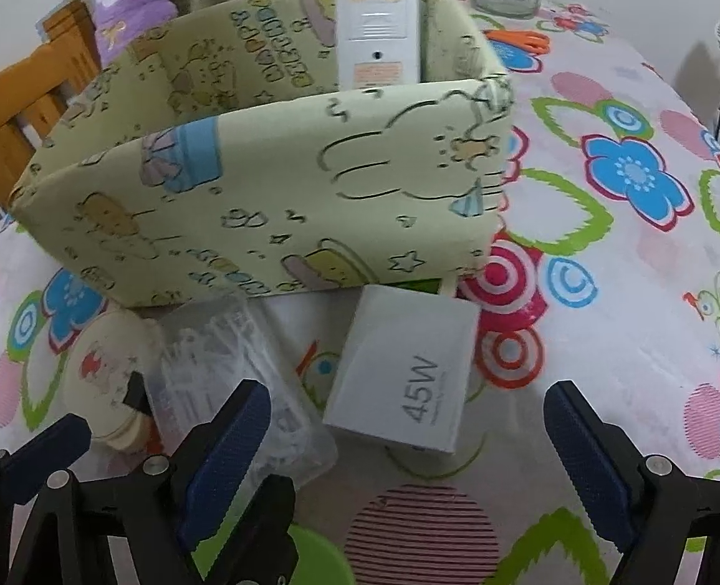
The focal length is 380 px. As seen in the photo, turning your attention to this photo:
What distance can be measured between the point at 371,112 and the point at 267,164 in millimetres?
33

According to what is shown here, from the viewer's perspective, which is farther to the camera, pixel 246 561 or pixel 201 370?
pixel 201 370

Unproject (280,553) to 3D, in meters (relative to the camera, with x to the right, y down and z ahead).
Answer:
(-0.023, 0.069, 0.083)

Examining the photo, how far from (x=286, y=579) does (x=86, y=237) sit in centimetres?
13.8

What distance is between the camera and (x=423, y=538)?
12.0 cm

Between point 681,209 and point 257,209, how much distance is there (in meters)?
0.233

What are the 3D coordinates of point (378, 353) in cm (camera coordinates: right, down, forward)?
(0.6, 2.1, 13.2)

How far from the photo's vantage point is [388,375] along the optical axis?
128 millimetres

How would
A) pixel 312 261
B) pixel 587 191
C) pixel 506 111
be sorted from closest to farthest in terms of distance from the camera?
pixel 506 111, pixel 312 261, pixel 587 191

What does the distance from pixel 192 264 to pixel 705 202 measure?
0.965ft

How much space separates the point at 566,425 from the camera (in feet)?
0.296

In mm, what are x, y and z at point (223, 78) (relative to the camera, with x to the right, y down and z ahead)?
(-94, -138, 213)

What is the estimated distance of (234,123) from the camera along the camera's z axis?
0.301 ft

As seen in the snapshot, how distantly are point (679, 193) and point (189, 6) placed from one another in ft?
2.038

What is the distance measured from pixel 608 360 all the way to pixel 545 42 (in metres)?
0.310

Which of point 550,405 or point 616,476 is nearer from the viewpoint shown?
point 616,476

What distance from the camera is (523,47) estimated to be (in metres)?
0.272

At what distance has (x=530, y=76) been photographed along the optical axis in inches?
9.75

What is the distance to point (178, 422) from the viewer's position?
5.48 inches

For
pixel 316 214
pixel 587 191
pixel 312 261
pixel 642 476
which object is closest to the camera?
pixel 642 476

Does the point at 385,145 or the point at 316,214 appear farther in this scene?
the point at 316,214

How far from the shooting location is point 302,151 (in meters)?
0.099

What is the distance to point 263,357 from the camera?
15.6 cm
